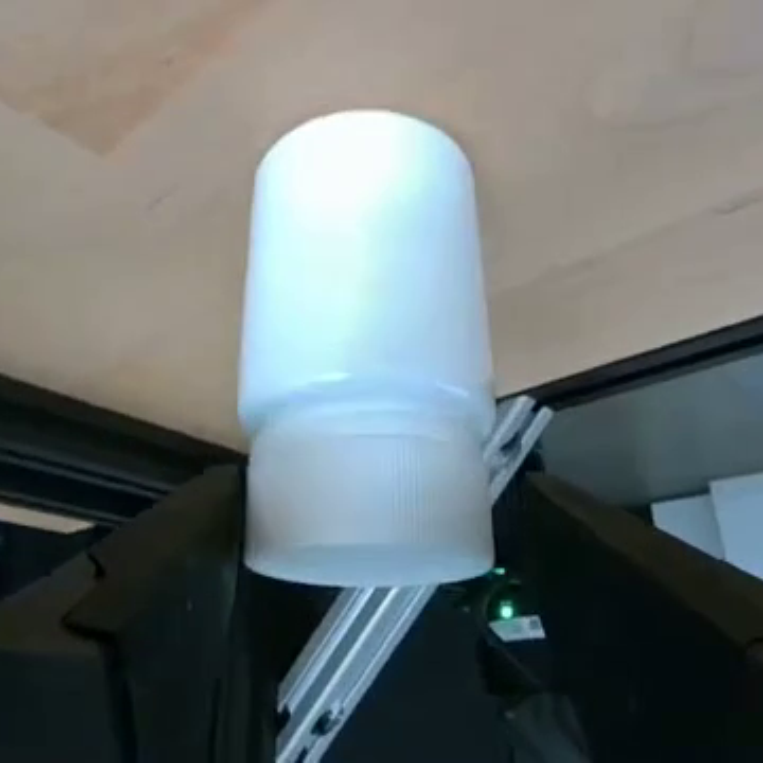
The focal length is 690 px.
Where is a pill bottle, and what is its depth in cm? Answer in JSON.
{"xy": [365, 348], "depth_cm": 9.7}
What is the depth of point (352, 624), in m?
0.237
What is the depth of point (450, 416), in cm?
9.9
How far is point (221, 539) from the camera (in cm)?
9.2
